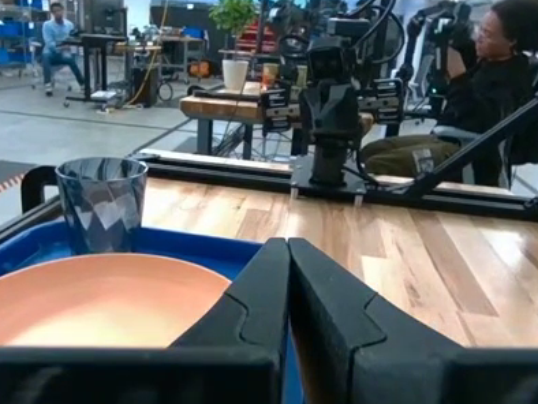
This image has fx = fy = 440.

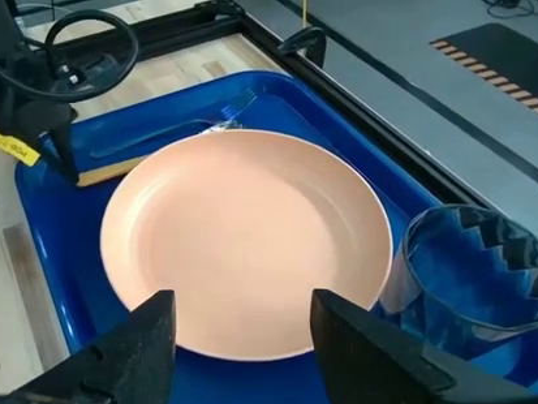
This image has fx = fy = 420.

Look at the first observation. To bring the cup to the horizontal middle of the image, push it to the right.
